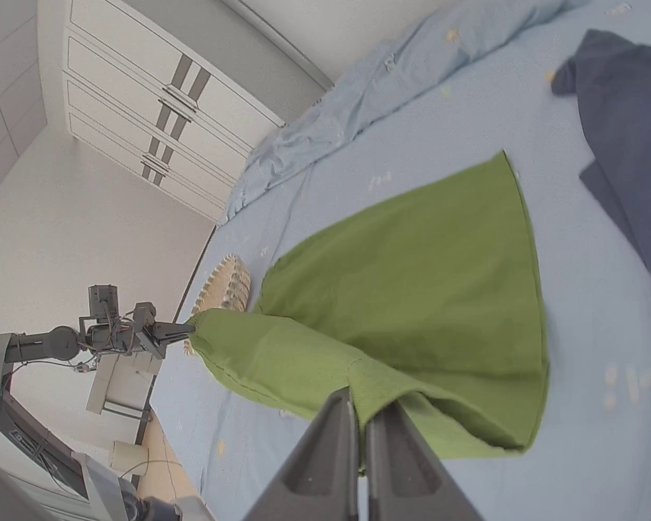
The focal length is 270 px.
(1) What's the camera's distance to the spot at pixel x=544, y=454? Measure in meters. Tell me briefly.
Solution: The distance from the camera to the spot at pixel x=544, y=454 is 0.140 m.
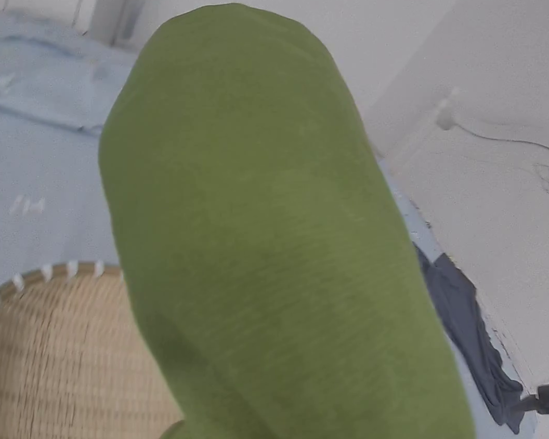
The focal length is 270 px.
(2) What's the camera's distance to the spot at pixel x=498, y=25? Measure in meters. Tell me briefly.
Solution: The distance from the camera to the spot at pixel x=498, y=25 is 0.948 m.
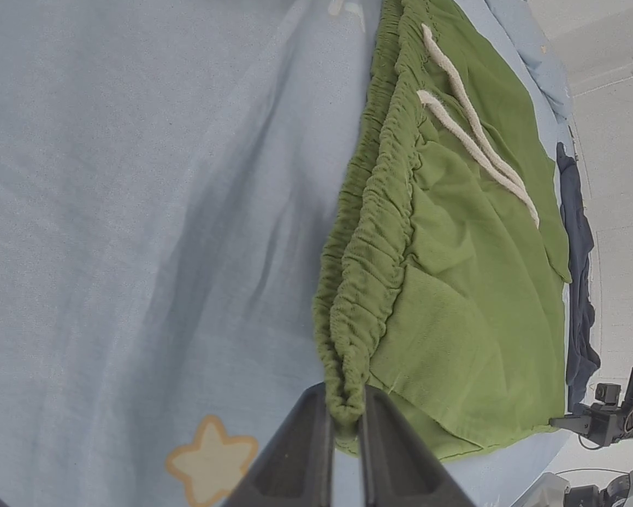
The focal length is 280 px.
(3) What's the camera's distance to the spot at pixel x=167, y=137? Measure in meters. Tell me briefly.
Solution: The distance from the camera to the spot at pixel x=167, y=137 is 0.091 m.
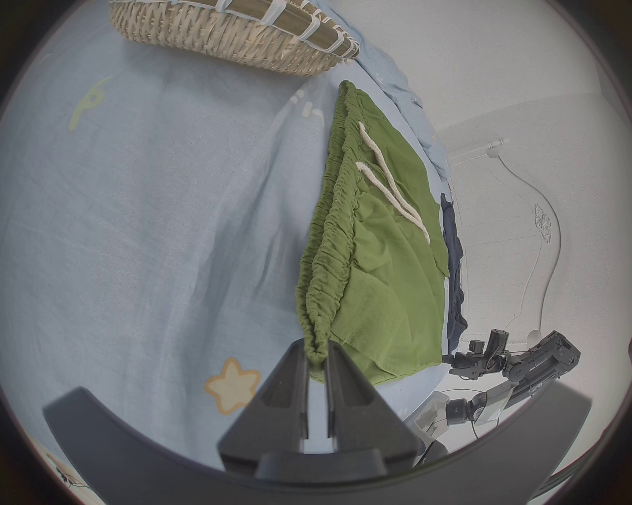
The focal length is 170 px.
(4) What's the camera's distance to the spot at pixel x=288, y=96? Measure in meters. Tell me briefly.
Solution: The distance from the camera to the spot at pixel x=288, y=96 is 0.133 m.
